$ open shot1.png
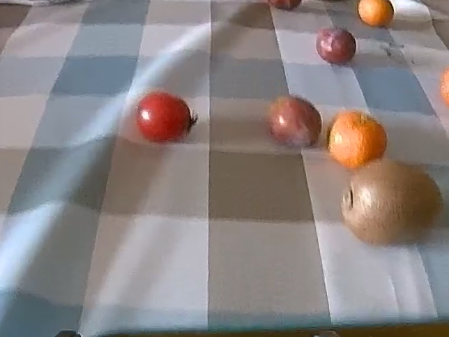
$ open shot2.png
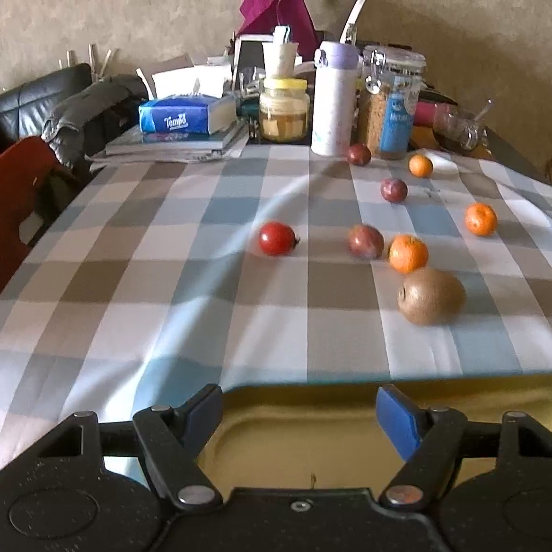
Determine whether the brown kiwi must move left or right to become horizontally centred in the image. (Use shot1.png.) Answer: Left.
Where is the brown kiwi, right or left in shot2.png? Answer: Right.
